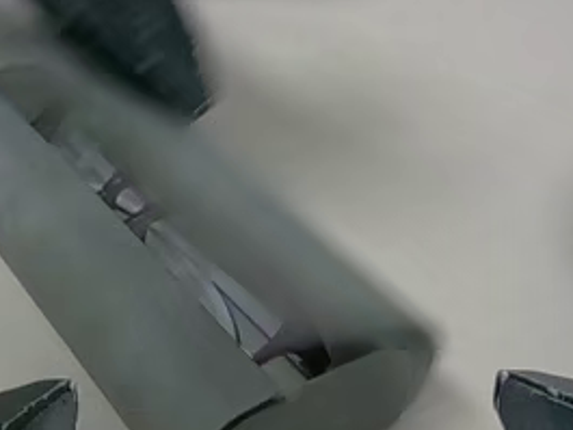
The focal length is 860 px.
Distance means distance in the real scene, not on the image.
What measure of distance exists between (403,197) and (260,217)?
0.075m

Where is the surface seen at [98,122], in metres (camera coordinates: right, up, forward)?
(-0.048, 0.023, 0.217)

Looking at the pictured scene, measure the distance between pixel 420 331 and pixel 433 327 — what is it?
0.122 feet

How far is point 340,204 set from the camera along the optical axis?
9.84 inches

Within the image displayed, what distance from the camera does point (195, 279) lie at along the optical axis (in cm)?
18.1

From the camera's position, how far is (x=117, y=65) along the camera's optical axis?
0.219 meters

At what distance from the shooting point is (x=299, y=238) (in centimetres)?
19.1

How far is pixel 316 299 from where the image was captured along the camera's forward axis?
0.568 ft

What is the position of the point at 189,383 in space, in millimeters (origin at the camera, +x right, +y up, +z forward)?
(-18, -31, 153)

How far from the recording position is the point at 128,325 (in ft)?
0.546

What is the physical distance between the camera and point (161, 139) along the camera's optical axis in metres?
0.214

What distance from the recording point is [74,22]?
21.3 cm

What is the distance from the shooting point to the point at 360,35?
356 millimetres

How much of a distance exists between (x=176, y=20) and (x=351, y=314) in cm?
9.7

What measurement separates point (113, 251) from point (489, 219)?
12.1cm

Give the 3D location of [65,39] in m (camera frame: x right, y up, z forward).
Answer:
(-0.057, 0.045, 0.221)

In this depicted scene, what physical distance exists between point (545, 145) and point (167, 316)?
17.9 centimetres
